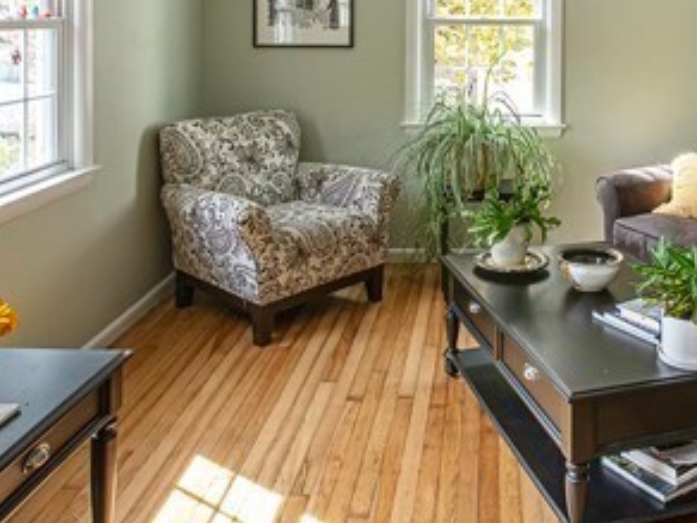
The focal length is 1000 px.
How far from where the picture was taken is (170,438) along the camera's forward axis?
355 cm

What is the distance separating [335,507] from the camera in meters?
3.00

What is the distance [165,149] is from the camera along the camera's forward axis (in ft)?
16.6

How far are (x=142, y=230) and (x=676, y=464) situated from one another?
3086mm

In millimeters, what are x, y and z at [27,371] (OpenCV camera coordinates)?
(-718, 249, 2409)

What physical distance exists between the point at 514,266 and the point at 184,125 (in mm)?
2153

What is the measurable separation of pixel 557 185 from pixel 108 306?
2.59 meters

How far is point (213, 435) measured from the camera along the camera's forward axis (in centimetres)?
357

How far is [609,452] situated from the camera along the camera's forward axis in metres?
2.54

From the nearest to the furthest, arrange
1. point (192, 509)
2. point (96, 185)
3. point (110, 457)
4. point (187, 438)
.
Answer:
point (110, 457)
point (192, 509)
point (187, 438)
point (96, 185)

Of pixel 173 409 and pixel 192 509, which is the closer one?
pixel 192 509

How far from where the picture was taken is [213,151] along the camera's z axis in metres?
5.13

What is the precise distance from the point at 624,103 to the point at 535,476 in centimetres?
335

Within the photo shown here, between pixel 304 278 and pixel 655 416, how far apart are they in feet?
7.74

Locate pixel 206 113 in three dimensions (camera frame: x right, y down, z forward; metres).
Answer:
(-0.80, -0.86, 5.96)

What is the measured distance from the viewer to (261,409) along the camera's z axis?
381 cm

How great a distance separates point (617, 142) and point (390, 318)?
1825 millimetres

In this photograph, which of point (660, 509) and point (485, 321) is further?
point (485, 321)

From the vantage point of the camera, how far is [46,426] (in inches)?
83.8

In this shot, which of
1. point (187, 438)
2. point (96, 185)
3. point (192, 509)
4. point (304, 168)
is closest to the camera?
point (192, 509)

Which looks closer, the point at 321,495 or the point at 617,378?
the point at 617,378

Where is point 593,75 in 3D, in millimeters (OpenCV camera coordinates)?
(1410, -1078, 5630)

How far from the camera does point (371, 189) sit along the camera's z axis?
5076 millimetres
